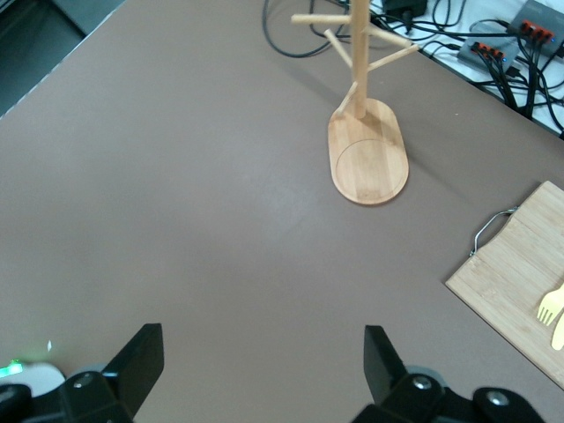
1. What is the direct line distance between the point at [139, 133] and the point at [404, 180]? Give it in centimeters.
57.4
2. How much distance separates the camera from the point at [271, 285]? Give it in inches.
24.0
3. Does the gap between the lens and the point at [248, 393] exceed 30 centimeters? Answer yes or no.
Yes.
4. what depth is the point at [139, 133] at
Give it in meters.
0.762
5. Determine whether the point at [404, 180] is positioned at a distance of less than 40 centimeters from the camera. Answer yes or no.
No.
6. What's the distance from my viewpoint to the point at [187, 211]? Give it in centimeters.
68.4
